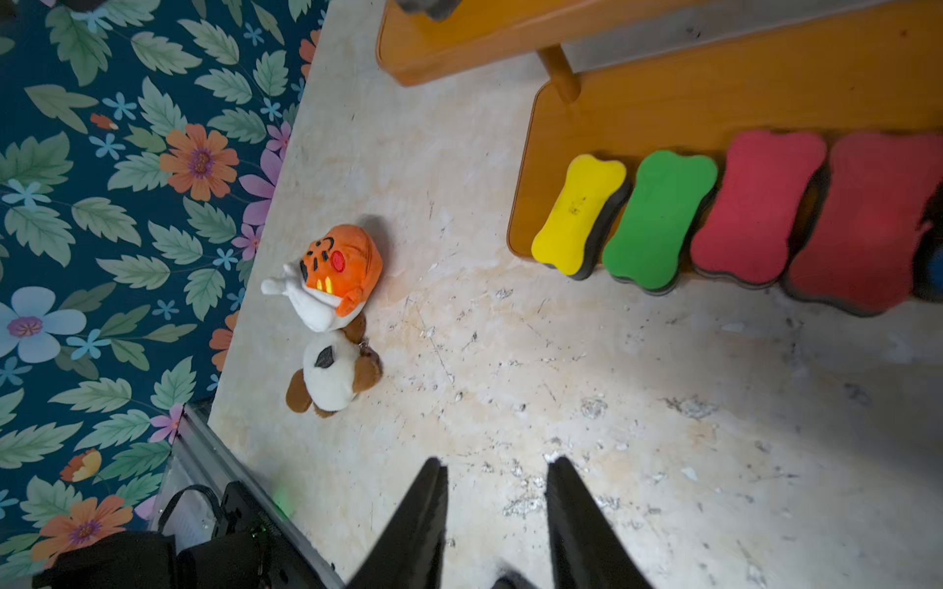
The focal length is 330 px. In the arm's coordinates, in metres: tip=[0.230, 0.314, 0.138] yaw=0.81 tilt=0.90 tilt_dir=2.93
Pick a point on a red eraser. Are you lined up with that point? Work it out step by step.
Red eraser: pixel (741, 242)
Where the gripper would land if lowered vertically: (603, 429)
Gap right in the image ≈ 0.078 m
Gap up in the image ≈ 0.085 m
Image right, in the arm's axes = (cos(yaw), sin(yaw)) = (cos(0.81), sin(0.81)) = (0.689, 0.724)
Image up, in the arm's axes = (-sin(yaw), cos(yaw)) = (-0.724, 0.689)
Move = gap right · image right + gap up · image up = 0.078 · (0.689, 0.724) + 0.085 · (-0.724, 0.689) = (-0.008, 0.115) m
New position = tip + move = (0.230, 0.314) + (-0.008, 0.115) = (0.222, 0.429) m
Length of the move = √((-0.008)² + 0.115²) = 0.115 m
Lined up (within 0.02 m)? 0.115 ≥ 0.02, so no
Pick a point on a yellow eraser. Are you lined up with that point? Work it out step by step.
Yellow eraser: pixel (571, 236)
Where the gripper would land if lowered vertically: (603, 429)
Gap right in the image ≈ -0.002 m
Gap up in the image ≈ 0.105 m
Image right, in the arm's axes = (cos(yaw), sin(yaw)) = (cos(0.81), sin(0.81)) = (0.689, 0.724)
Image up, in the arm's axes = (-sin(yaw), cos(yaw)) = (-0.724, 0.689)
Move = gap right · image right + gap up · image up = -0.002 · (0.689, 0.724) + 0.105 · (-0.724, 0.689) = (-0.077, 0.071) m
New position = tip + move = (0.230, 0.314) + (-0.077, 0.071) = (0.153, 0.385) m
Length of the move = √((-0.077)² + 0.071²) = 0.105 m
Lined up (within 0.02 m)? 0.105 ≥ 0.02, so no
